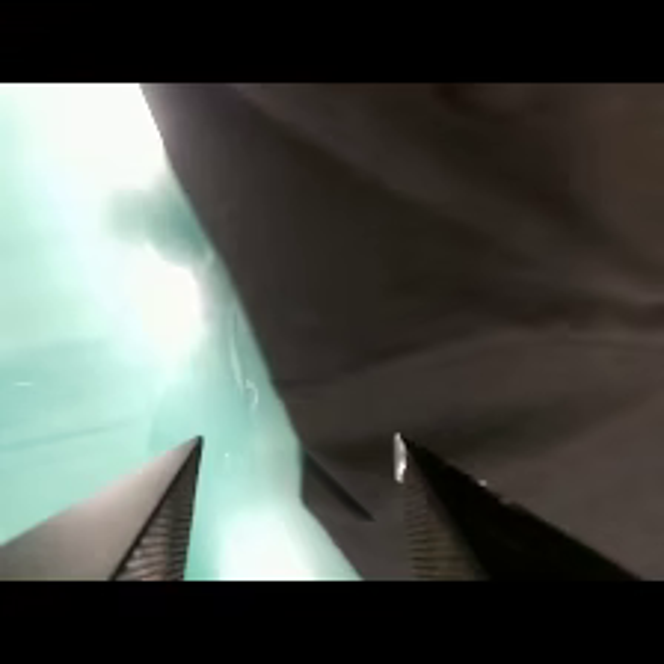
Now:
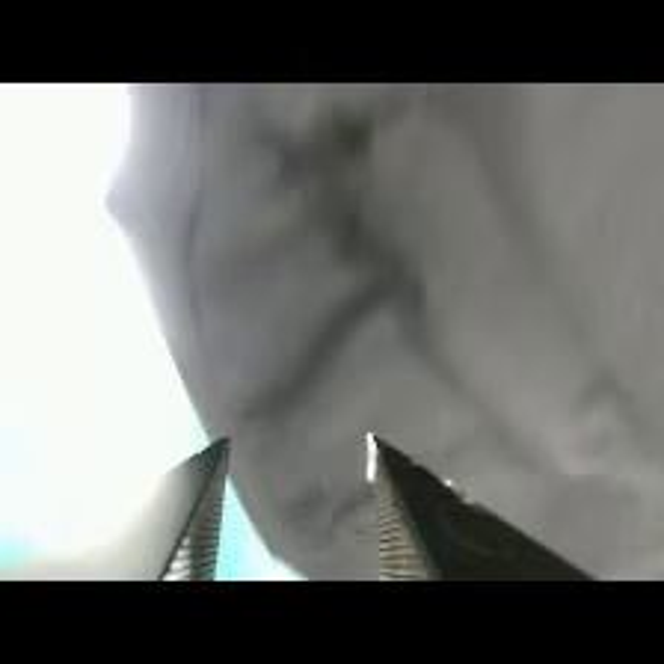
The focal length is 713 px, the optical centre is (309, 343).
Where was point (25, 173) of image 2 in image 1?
out of view
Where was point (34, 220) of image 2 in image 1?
out of view
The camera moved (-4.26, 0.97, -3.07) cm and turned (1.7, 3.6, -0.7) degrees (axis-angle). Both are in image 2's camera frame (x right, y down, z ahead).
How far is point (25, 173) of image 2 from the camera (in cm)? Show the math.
Match in image 1: out of view, so can't triangulate
Depth by eye: about 24.1 cm
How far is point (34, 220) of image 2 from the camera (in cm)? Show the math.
Match in image 1: out of view, so can't triangulate
Depth by eye: about 24.8 cm
